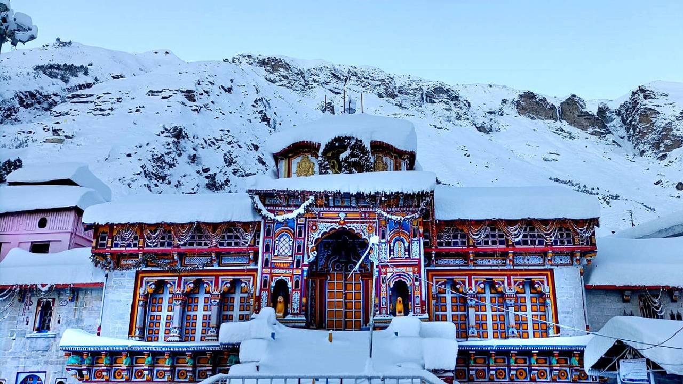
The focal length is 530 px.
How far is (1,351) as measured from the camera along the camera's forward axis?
60.4ft

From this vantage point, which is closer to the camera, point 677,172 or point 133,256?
point 133,256

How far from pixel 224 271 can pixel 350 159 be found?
19.2 ft

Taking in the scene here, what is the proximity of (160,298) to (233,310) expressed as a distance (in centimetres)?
256

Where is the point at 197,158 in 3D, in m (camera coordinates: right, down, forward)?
(-14.64, -3.38, 54.03)

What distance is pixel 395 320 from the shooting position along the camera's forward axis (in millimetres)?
14141

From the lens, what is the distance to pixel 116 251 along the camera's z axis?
1770 centimetres

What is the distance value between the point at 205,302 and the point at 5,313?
7447mm

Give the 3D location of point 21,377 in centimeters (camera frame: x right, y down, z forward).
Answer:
(-1098, 635, 1825)

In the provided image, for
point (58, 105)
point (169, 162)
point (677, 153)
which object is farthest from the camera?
point (677, 153)

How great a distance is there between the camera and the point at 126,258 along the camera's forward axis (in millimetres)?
17953

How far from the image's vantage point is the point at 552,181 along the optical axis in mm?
59719

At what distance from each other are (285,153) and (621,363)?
42.2 feet

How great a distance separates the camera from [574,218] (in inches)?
662

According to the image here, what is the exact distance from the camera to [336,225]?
16766mm

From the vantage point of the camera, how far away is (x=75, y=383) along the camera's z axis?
17.8 meters

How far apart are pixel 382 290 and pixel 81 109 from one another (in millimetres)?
51918

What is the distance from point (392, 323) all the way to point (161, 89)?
59317 millimetres

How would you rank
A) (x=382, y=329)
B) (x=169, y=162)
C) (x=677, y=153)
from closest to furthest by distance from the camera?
1. (x=382, y=329)
2. (x=169, y=162)
3. (x=677, y=153)

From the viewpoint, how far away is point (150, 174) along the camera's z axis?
46000 millimetres

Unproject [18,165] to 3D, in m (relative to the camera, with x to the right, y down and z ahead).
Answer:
(-24.32, -1.99, 40.09)

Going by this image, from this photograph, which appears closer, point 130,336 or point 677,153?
point 130,336

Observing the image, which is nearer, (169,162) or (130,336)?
(130,336)
